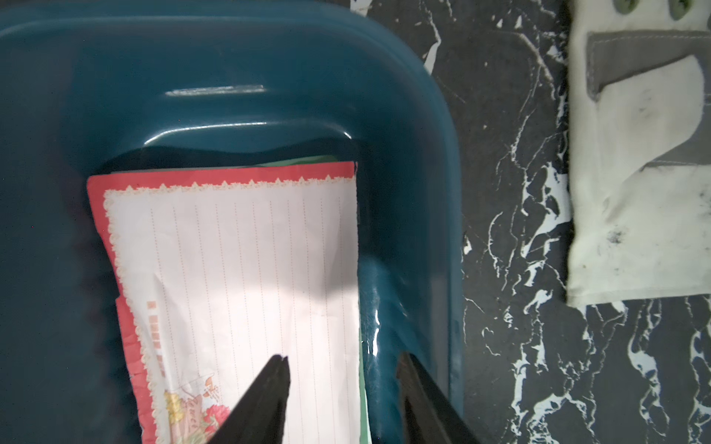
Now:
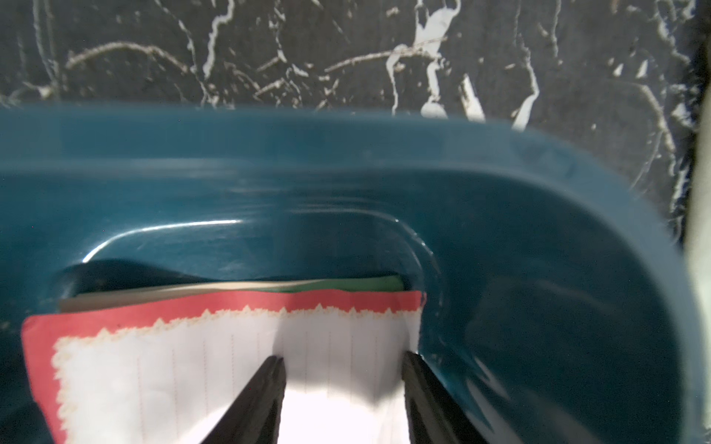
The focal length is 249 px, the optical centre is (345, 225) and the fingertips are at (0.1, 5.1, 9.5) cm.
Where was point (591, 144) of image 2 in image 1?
[484, 76]
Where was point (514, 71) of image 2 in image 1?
[421, 27]
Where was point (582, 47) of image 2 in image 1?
[470, 8]
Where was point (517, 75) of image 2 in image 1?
[424, 29]
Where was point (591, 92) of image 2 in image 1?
[481, 39]
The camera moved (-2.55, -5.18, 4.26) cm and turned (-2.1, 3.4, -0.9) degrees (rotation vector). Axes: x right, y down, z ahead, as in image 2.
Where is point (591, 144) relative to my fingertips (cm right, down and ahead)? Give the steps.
In image 1: (484, 76)
Lens distortion: small
With the camera's turn undone = (484, 76) rotated by (2.1, -3.4, 0.9) degrees = (470, 70)
Parallax in x = 470 - 591 = -121 px
Pixels from centre = 470 - 345 = 125 px
Depth = (focal length * move right - pixels from centre * move ahead) / parallax = (249 * (-2.55) - 125 * 4.26) / (-121) = (-634.95 - 532.5) / (-121) = -1167.45 / (-121) = 9.6 cm
Right of the camera ≈ 9.5 cm
Down from the camera ≈ -2.9 cm
From the fingertips = (right, down, depth) - fingertips = (9.5, -2.9, 9.6) - (0.1, 5.1, 9.5) = (9.4, -8.0, 0.1) cm
Between the fingers? no
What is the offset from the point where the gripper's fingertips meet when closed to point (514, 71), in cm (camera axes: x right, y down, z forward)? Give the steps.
In image 1: (421, 27)
Lens distortion: small
With the camera's turn undone = (421, 27) rotated by (2.1, -3.4, 0.9) degrees = (410, 16)
Parallax in x = 410 - 514 = -104 px
Pixels from centre = 410 - 345 = 65 px
Depth = (focal length * move right - pixels from centre * move ahead) / parallax = (249 * (-2.55) - 65 * 4.26) / (-104) = (-634.95 - 276.9) / (-104) = -911.85 / (-104) = 8.8 cm
Right of the camera ≈ 6.0 cm
Down from the camera ≈ -5.1 cm
From the fingertips = (right, down, depth) - fingertips = (6.0, -5.1, 8.8) - (0.1, 5.1, 9.5) = (5.9, -10.2, -0.7) cm
Between the fingers? no
